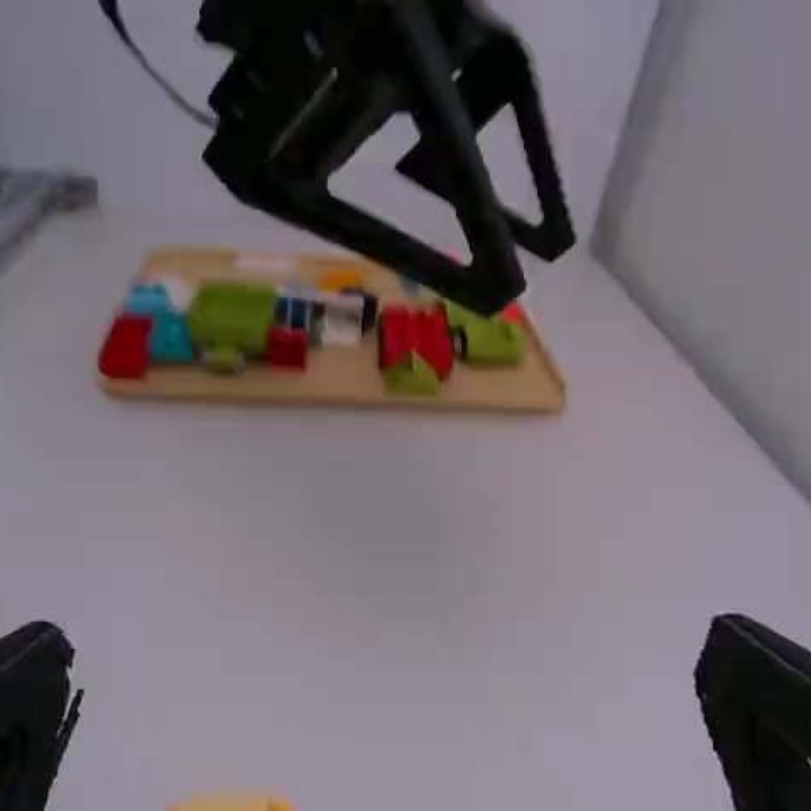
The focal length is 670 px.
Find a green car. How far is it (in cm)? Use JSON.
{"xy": [485, 342], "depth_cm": 58.3}
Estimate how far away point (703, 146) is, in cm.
67.7
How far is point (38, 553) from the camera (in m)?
0.37
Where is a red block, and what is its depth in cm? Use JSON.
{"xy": [124, 353], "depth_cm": 50.2}
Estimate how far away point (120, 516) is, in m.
0.40
